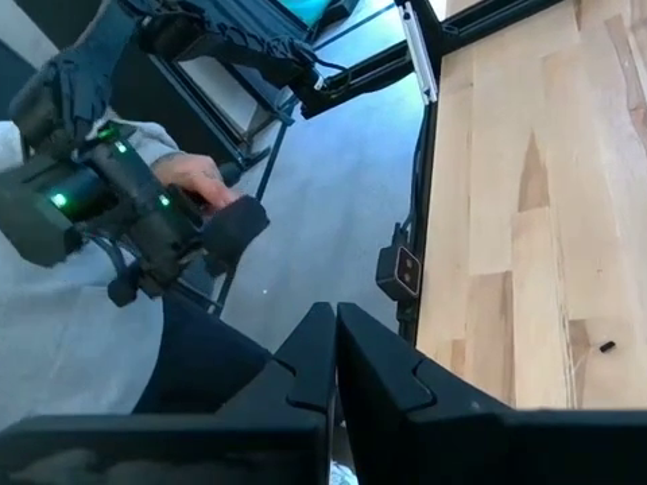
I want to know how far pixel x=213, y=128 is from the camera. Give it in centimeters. ~279.7 cm.
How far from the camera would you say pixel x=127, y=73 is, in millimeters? ~2554 mm.
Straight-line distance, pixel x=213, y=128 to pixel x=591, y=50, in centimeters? ~253.9 cm.
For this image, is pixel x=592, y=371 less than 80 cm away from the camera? Yes.
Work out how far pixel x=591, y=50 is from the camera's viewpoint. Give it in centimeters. ~53.5 cm.
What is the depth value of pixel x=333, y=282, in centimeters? ~178.4 cm.
